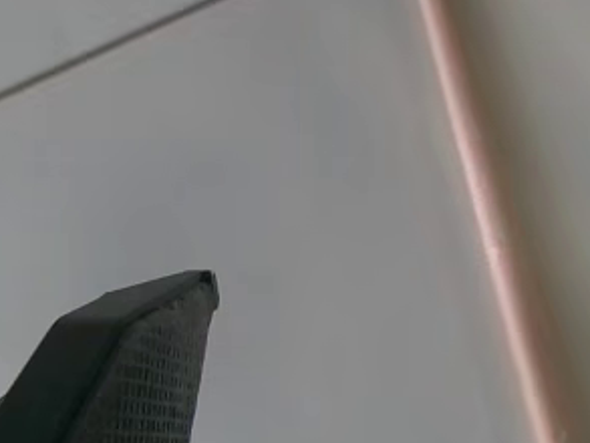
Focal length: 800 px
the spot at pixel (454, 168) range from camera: 5.8 inches.
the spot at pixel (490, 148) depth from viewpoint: 5.8 inches.
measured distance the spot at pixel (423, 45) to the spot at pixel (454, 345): 2.2 inches.
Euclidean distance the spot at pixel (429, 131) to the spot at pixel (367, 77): 0.6 inches.
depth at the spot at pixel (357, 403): 5.5 inches.
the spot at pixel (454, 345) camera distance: 5.6 inches.
